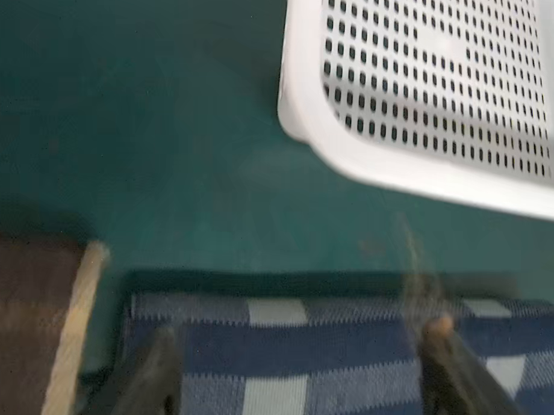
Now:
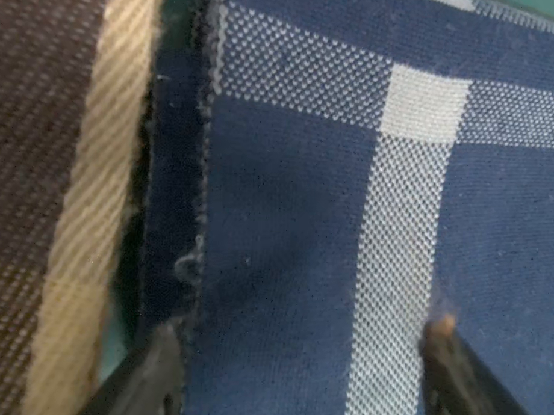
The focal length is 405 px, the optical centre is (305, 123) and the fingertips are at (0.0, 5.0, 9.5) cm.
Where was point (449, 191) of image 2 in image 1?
out of view
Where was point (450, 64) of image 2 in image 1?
[290, 367]
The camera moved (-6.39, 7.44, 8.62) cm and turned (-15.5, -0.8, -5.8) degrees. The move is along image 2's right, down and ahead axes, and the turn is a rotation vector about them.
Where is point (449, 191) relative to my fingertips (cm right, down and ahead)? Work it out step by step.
Match in image 1: out of view, so can't triangulate
Estimated depth ≈ 14.1 cm
Right of the camera ≈ 5.0 cm
Down from the camera ≈ 2.2 cm
Offset = (right, down, depth) - fingertips = (5.0, 2.2, 14.1) - (0.0, 5.0, 9.5) = (5.0, -2.8, 4.6) cm
Between the fingers? no
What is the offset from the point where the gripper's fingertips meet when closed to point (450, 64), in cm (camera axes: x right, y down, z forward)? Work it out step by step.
Match in image 1: (290, 367)
Lens distortion: small
Corrected for the turn = (290, 367) rotated by (15.5, 0.8, 5.8) degrees = (280, 234)
Parallax in x = 280 - 450 = -170 px
Pixels from centre = 280 - 305 = -25 px
Depth = (focal length · move right - pixels from centre · move ahead) / parallax = (405 · (-6.39) - (-25) · 8.62) / (-170) = (-2587.95 - (-215.5)) / (-170) = -2372.45 / (-170) = 14.0 cm
Right of the camera = (x - centre x) · depth / focal length = (450 - 305) · 14.0 / 405 = 5.0 cm
Down from the camera = (y - centre y) · depth / focal length = (64 - 123) · 14.0 / 405 = -2.0 cm
Offset = (right, down, depth) - fingertips = (5.0, -2.0, 14.0) - (0.0, 5.0, 9.5) = (5.0, -7.0, 4.5) cm
Between the fingers? no
